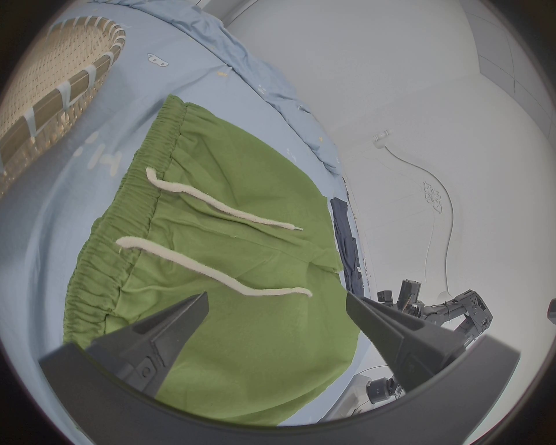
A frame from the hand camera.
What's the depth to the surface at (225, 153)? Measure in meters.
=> I'd say 0.157 m.
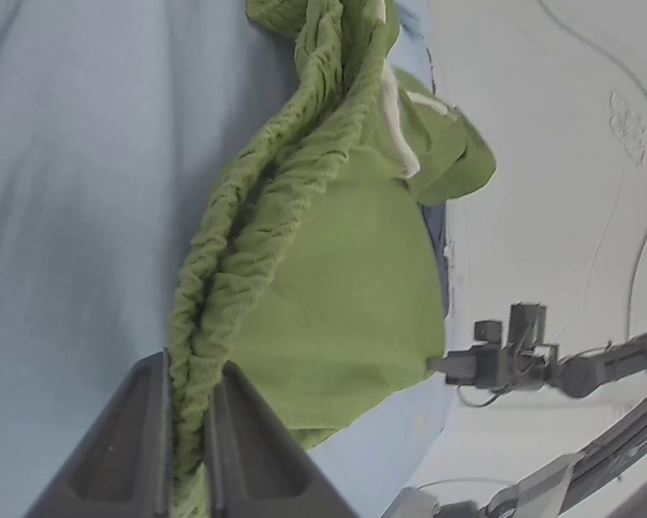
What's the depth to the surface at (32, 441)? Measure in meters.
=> I'd say 0.077 m.
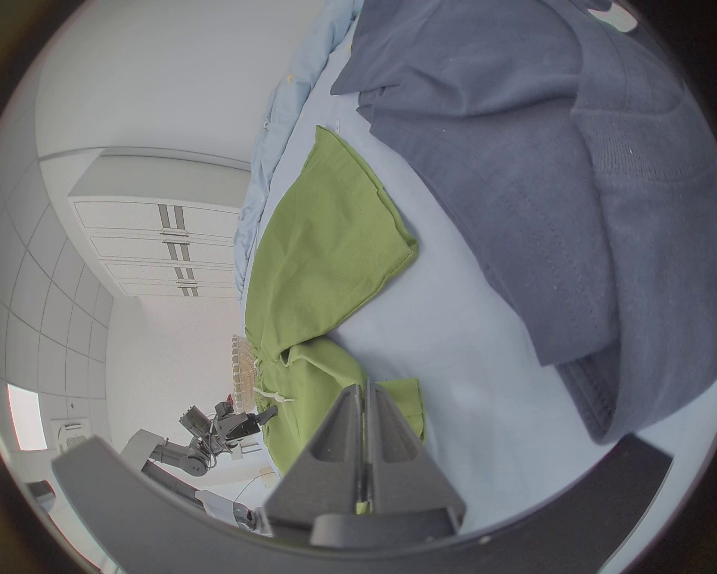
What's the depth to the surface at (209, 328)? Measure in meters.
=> I'd say 2.188 m.
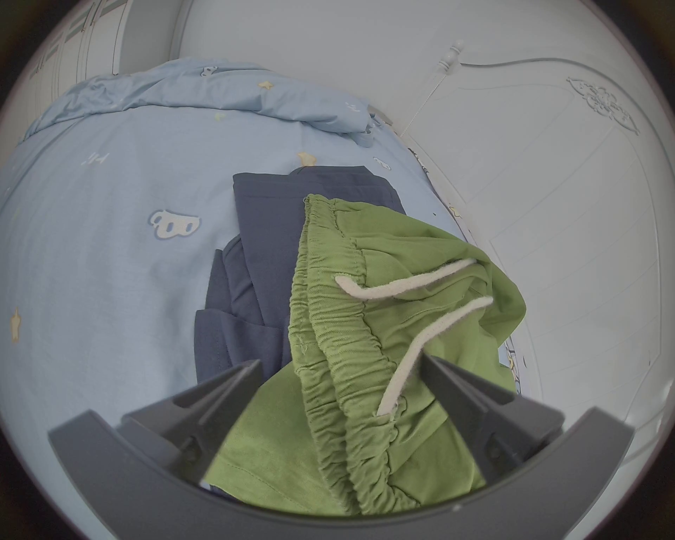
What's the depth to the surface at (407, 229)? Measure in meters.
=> I'd say 0.158 m.
